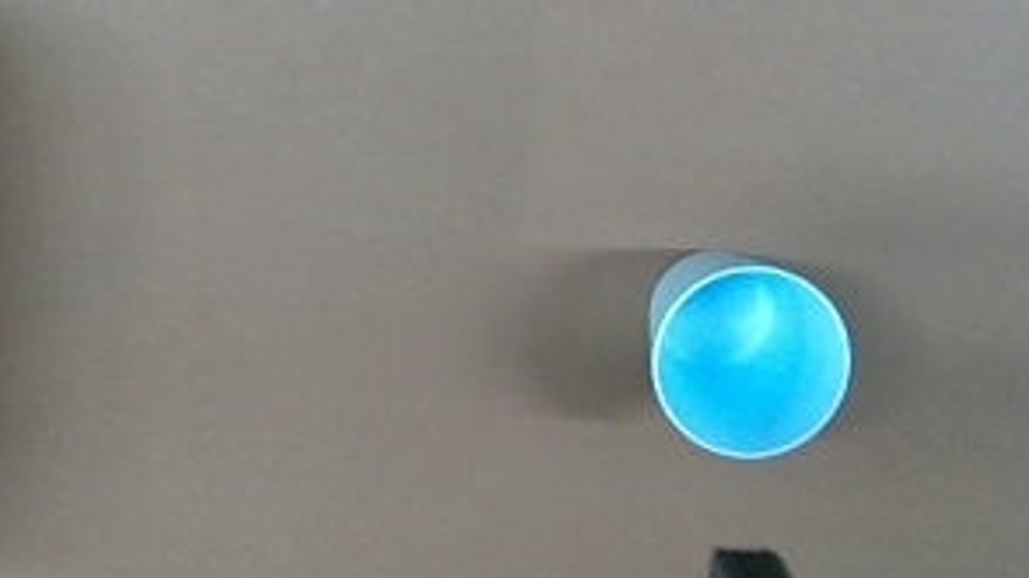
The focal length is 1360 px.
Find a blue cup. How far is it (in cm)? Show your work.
Location: (747, 341)
Edges: (652, 355), (848, 355)
Apparent span = 848 − 652 = 196 px
Physical span ≈ 8.1 cm
Distance = focal length × physical span / apparent span = 1360 × 8.1 / 196 = 56.2 cm
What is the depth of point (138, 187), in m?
0.624
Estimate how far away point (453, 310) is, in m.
0.622
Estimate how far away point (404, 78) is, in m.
0.613
